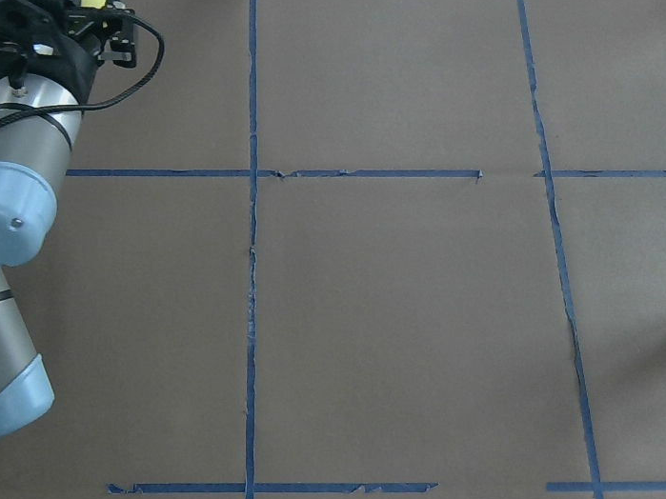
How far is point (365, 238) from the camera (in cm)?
86.5
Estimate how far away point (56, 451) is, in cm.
76.6
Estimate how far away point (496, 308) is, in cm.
83.2
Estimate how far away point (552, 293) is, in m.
0.842
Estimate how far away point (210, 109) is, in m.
0.932
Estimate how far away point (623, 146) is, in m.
0.913
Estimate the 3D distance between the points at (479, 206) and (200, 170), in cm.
37.6
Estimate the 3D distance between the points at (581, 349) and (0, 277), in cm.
66.8
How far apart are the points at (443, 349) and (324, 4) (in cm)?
53.8
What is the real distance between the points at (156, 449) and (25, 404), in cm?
25.0
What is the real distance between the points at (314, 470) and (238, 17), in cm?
64.7
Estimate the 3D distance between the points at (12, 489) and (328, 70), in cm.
68.0
